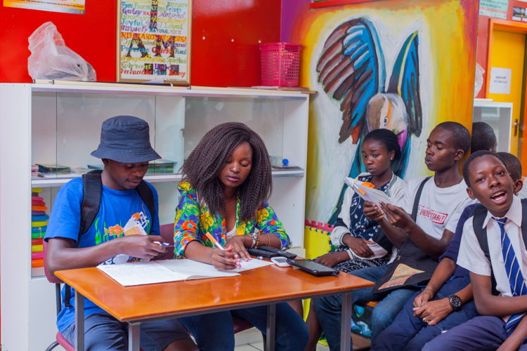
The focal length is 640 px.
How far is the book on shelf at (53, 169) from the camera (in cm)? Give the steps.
Edge pixels: (37, 168), (71, 170)
True size across the line of sight ≈ 19.7 cm
Size in pixels = √((71 - 37)² + (170 - 168)²) = 34 px
Distance from the camera = focal length · true size / size in pixels = 640 · 19.7 / 34 = 370.8 cm
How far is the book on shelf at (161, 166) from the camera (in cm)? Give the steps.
Edge pixels: (148, 167), (175, 166)
True size across the line of sight ≈ 17.6 cm
Size in pixels = √((175 - 148)² + (167 - 166)²) = 27 px
Distance from the camera = focal length · true size / size in pixels = 640 · 17.6 / 27 = 417.2 cm
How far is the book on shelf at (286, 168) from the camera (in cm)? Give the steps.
Edge pixels: (271, 167), (301, 168)
True size across the line of sight ≈ 22.2 cm
Size in pixels = √((301 - 271)² + (168 - 167)²) = 30 px
Distance from the camera = focal length · true size / size in pixels = 640 · 22.2 / 30 = 473.6 cm
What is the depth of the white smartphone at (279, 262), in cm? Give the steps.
Edge pixels: (270, 259), (288, 259)
True size across the line of sight ≈ 7.9 cm
Size in pixels = 288 - 270 = 18 px
Distance from the camera = focal length · true size / size in pixels = 640 · 7.9 / 18 = 280.9 cm
